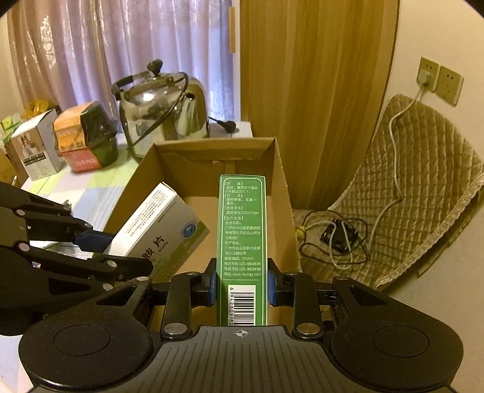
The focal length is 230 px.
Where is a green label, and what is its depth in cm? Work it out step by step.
Position in the image: (242, 239)
Edge pixels: (217, 250), (266, 250)
Apparent size = 266 − 217 = 49 px
Real size ≈ 2.7 cm
Distance = focal length × real size / apparent size = 230 × 2.7 / 49 = 12.7 cm
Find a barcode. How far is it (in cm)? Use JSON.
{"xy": [241, 295], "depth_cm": 11.5}
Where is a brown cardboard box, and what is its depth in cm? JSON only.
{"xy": [190, 167], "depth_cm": 39.4}
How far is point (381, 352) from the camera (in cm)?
4.0
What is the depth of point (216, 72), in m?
1.271
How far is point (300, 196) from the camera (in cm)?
95.3
